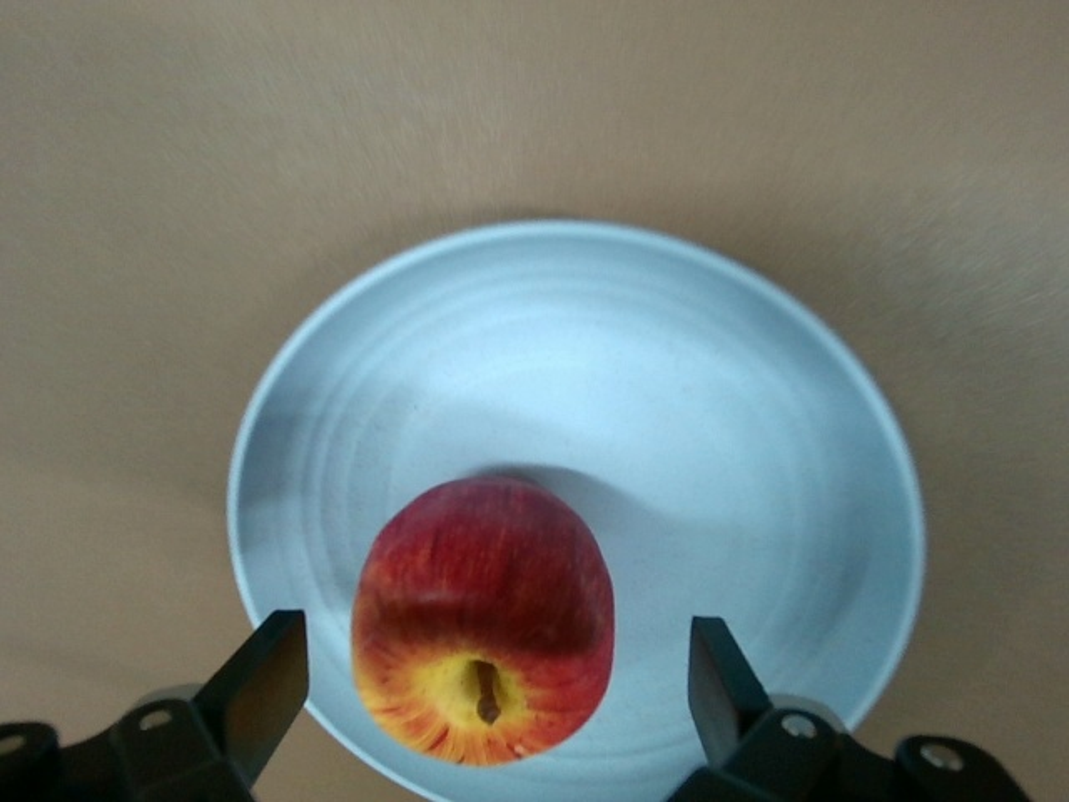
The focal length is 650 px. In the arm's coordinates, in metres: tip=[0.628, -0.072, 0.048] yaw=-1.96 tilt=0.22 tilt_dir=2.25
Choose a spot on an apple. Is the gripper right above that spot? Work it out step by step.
Apple: at (485, 622)
Spot straight below the gripper: (499, 653)
Error right in the image ≈ -0.001 m
Error up in the image ≈ 0.018 m
Image right, in the arm's axes = (cos(yaw), sin(yaw)) = (cos(-1.96), sin(-1.96)) = (-0.379, -0.925)
Image up, in the arm's axes = (-sin(yaw), cos(yaw)) = (0.925, -0.379)
Move = error right × image right + error up × image up = -0.001 × (-0.379, -0.925) + 0.018 × (0.925, -0.379) = (0.017, -0.006) m
New position = tip + move = (0.628, -0.072) + (0.017, -0.006) = (0.645, -0.078) m
Distance to move = √(0.017² + (-0.006)²) = 0.018 m
Lined up (within 0.02 m)? 0.018 < 0.02, so yes
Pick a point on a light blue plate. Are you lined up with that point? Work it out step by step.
Light blue plate: at (618, 366)
Spot straight below the gripper: (499, 653)
Error right in the image ≈ 0.030 m
Error up in the image ≈ 0.065 m
Image right, in the arm's axes = (cos(yaw), sin(yaw)) = (cos(-1.96), sin(-1.96)) = (-0.379, -0.925)
Image up, in the arm's axes = (-sin(yaw), cos(yaw)) = (0.925, -0.379)
Move = error right × image right + error up × image up = 0.030 × (-0.379, -0.925) + 0.065 × (0.925, -0.379) = (0.049, -0.052) m
New position = tip + move = (0.628, -0.072) + (0.049, -0.052) = (0.677, -0.124) m
Distance to move = √(0.049² + (-0.052)²) = 0.071 m
Lined up (within 0.02 m)? 0.071 ≥ 0.02, so no
